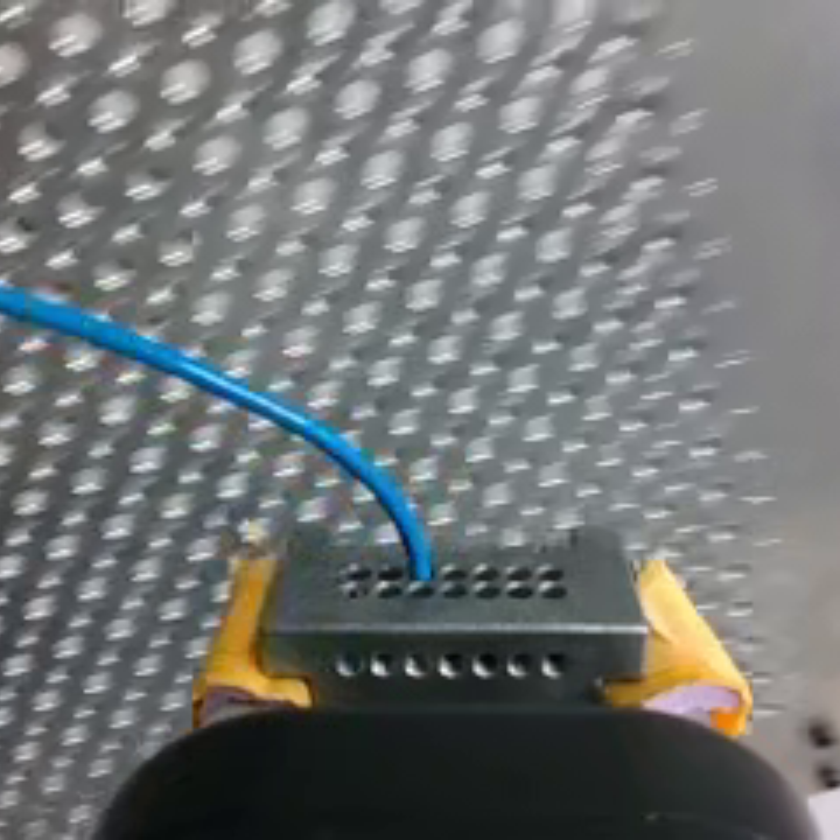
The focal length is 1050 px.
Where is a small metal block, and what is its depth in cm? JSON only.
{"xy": [519, 628], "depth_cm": 11.0}
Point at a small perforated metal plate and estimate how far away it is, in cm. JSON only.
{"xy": [488, 218], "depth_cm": 30.2}
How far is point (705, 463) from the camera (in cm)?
36.1
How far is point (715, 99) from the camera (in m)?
0.29
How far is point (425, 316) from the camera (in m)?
0.32
